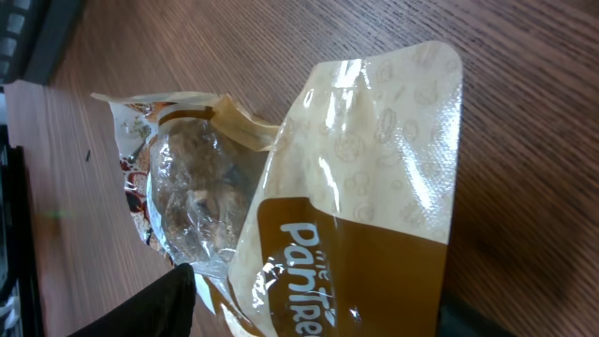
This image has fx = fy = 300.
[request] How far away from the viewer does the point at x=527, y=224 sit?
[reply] Roughly 0.099 metres.
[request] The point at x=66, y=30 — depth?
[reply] Roughly 0.414 metres.
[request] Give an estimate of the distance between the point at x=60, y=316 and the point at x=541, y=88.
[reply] Roughly 0.447 metres.
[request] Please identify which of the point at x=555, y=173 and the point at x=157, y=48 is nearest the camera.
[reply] The point at x=555, y=173.
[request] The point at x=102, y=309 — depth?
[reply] Roughly 0.269 metres.
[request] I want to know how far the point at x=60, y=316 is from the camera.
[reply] Roughly 0.325 metres.
